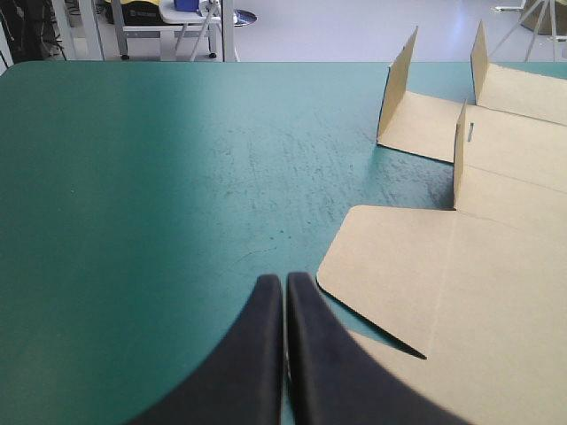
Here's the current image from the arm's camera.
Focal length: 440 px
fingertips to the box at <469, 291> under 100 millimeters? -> nope
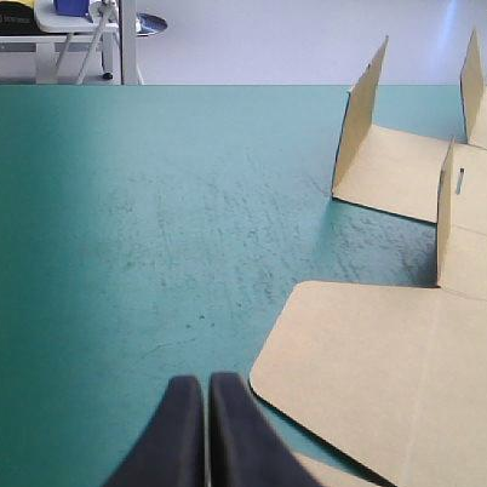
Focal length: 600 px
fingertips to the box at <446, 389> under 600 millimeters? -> yep
